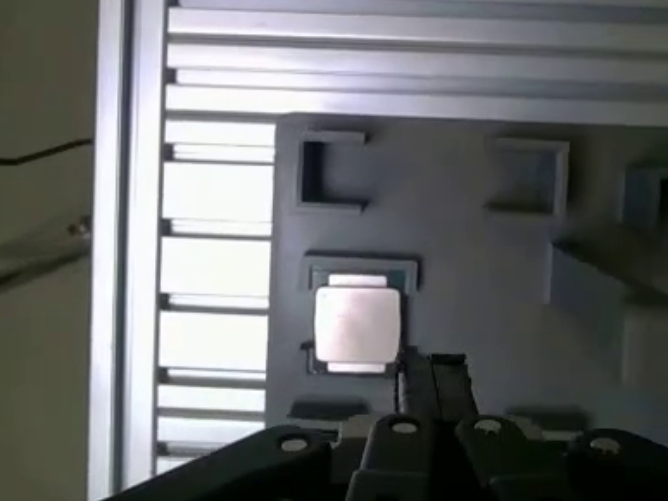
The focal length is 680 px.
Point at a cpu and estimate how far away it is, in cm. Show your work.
Location: (354, 327)
Edges: (314, 329), (400, 332)
Apparent size = sqrt((400 - 314)^2 + (332 - 329)^2) = 86 px
Real size ≈ 4.2 cm
Depth = focal length * real size / apparent size = 680 * 4.2 / 86 = 33.2 cm
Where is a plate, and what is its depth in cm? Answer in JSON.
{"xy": [480, 272], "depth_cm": 35.0}
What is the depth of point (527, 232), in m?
0.35
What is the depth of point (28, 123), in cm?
116.9
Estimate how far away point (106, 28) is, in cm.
35.3
